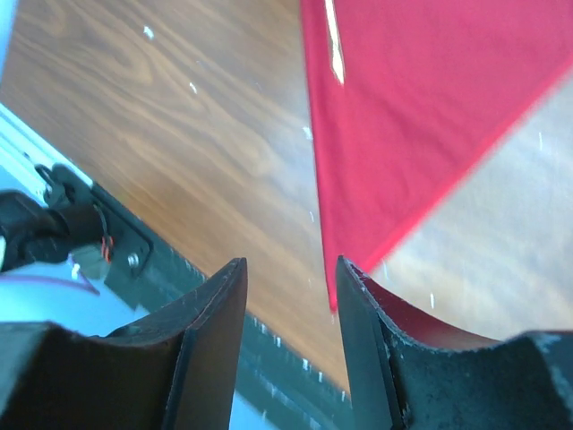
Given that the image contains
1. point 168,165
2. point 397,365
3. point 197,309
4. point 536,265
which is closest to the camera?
point 397,365

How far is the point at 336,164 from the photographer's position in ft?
1.192

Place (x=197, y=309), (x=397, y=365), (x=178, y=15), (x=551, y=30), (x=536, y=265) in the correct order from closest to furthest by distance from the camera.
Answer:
(x=397, y=365), (x=197, y=309), (x=551, y=30), (x=536, y=265), (x=178, y=15)

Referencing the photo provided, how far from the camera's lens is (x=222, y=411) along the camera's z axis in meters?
0.096

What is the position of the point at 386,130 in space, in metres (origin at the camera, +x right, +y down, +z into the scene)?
(0.089, -0.087, 0.339)

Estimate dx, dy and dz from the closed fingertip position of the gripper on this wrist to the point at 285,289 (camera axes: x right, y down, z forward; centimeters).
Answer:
(-0.9, 6.5, 27.2)

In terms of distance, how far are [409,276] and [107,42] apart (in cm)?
45.9

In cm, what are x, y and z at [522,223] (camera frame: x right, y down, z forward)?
(20.6, 0.3, 31.5)

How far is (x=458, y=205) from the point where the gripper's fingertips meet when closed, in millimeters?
242

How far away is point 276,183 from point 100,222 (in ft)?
0.874

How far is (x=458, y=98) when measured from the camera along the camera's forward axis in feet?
1.021

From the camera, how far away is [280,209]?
401mm

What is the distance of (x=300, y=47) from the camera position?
0.352m

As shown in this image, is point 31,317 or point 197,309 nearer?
point 197,309

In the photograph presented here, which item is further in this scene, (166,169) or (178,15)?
(166,169)

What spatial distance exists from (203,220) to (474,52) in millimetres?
337

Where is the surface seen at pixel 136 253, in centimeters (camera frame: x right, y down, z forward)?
(-21.7, 4.5, 48.4)

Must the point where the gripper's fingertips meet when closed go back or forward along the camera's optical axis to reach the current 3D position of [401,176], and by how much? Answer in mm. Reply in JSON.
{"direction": "forward", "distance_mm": 194}

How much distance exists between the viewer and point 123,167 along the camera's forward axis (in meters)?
0.474

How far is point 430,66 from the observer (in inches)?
12.35

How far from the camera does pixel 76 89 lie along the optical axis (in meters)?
0.474

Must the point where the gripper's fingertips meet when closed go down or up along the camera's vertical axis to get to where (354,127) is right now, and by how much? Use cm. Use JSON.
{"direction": "up", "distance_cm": 11.0}

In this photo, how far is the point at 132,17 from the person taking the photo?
0.417 metres

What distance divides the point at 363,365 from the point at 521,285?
310mm

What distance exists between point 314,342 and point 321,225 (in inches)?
5.79

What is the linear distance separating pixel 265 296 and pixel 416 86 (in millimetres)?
286

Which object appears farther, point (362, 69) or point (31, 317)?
point (31, 317)
